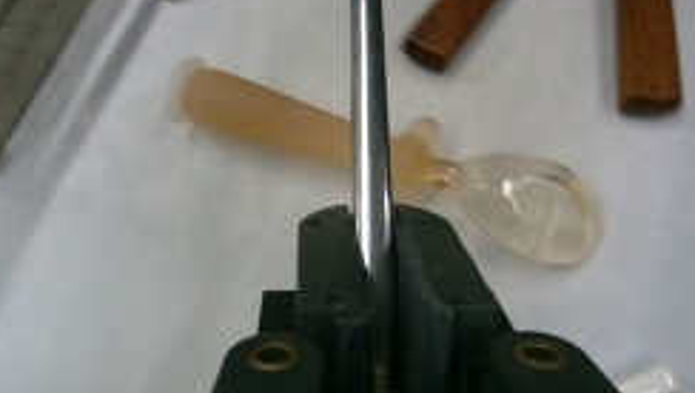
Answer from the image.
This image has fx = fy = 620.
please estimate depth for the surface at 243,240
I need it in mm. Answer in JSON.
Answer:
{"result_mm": 180}
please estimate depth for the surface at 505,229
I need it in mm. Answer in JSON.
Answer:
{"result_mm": 168}
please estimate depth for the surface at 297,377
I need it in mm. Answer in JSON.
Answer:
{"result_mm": 67}
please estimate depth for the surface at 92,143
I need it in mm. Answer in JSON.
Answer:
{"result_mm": 199}
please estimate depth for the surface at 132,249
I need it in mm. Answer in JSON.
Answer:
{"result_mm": 183}
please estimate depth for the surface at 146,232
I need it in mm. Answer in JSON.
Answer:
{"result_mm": 185}
